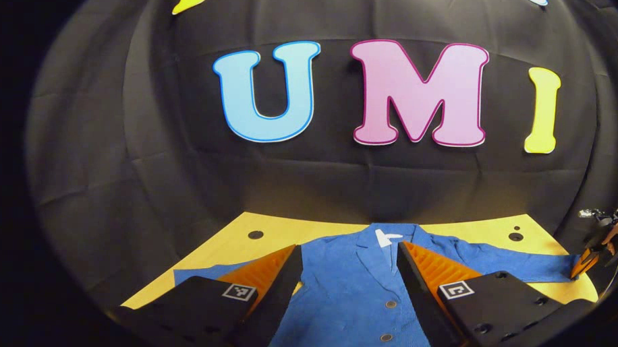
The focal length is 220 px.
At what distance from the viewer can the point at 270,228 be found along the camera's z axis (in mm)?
701

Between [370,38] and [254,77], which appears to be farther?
[254,77]

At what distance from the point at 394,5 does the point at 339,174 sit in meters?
0.575

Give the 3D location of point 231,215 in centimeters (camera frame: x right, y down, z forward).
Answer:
(-32.6, 20.1, 83.9)

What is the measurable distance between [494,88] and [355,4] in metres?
0.453

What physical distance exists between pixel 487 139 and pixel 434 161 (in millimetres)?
173

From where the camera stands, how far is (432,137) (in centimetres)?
48.9

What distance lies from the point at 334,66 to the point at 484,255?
2.258ft

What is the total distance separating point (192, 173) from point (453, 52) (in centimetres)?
100.0

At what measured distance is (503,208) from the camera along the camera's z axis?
1.618 feet

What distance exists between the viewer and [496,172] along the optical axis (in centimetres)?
45.6

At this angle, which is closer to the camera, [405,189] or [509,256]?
[509,256]

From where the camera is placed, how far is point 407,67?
16.56 inches

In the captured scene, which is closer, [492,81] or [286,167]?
[492,81]

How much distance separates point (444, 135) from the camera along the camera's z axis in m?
0.465

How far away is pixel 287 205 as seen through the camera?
28.96 inches

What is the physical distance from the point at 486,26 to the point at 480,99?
0.252 m

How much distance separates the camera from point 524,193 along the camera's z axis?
44.6 cm

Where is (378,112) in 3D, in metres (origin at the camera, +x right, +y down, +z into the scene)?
(0.171, -0.172, 0.499)

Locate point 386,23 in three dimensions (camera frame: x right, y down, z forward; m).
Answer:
(0.175, -0.423, 0.388)

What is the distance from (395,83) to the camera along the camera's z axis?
1.472 ft
